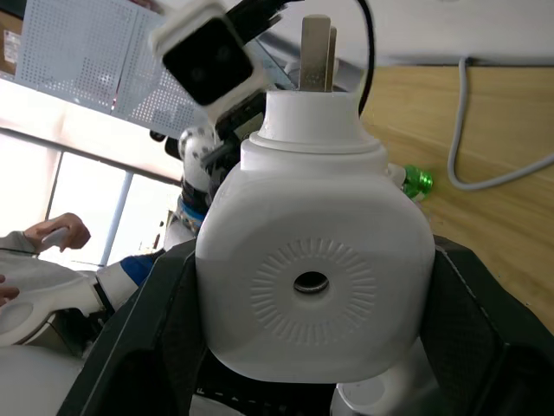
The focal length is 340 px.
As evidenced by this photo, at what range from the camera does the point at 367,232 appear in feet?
0.244

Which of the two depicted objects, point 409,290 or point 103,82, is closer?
point 409,290

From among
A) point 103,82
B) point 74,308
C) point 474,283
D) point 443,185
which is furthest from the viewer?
point 103,82

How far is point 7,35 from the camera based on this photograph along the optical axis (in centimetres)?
111.2

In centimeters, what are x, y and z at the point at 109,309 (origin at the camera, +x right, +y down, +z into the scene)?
(-16.6, 10.0, 33.3)

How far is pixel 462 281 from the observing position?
0.229 ft

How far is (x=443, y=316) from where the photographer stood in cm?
7.7

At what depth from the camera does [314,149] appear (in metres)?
0.076

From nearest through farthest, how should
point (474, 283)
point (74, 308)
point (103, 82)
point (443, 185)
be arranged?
point (474, 283) → point (74, 308) → point (443, 185) → point (103, 82)

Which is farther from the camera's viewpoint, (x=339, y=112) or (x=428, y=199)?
(x=428, y=199)

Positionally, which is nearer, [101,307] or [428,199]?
[101,307]

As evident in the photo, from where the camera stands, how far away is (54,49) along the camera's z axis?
1160mm

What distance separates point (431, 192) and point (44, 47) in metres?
1.343

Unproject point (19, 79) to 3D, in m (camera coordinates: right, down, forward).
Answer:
(-0.903, -0.456, 1.165)

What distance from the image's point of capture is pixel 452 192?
0.420 meters

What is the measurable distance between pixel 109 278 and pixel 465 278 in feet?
1.154

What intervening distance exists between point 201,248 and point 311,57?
5.4 centimetres

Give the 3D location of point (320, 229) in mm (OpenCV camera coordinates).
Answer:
(9, 4, 74)

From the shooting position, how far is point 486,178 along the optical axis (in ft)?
1.245

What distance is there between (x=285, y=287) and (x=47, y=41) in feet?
4.782

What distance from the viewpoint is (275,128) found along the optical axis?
80 mm

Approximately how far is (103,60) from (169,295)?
142.0 centimetres

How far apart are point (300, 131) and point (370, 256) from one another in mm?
32
